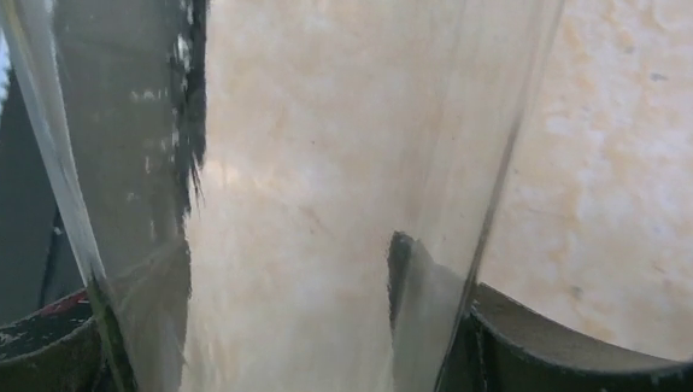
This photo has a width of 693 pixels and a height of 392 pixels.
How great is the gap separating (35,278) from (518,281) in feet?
1.046

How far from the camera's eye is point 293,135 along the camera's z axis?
359mm

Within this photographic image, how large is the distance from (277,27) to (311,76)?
0.042 metres

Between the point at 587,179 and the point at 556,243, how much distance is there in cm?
4.7

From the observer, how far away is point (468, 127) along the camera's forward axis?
36.1 cm

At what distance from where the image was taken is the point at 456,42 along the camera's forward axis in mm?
358

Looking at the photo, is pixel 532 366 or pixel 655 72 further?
pixel 655 72

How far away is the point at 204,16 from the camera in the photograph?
352 millimetres

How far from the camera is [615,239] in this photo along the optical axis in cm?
34.9

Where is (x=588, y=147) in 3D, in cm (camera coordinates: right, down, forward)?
(15.9, -3.2, 35.5)

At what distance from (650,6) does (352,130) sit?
0.221 m

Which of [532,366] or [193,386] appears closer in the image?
[532,366]

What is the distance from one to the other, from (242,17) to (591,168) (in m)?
0.255

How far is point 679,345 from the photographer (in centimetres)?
34.3

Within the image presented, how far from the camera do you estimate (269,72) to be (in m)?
0.356

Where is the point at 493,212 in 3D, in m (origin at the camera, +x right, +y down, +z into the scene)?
(0.096, 0.011, 0.353)

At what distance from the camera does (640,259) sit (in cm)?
34.8

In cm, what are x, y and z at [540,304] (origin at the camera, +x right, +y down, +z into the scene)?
(12.3, 6.9, 34.5)

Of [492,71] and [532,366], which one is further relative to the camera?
[492,71]

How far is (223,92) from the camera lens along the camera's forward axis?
13.95 inches

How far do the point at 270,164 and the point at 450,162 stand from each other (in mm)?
123
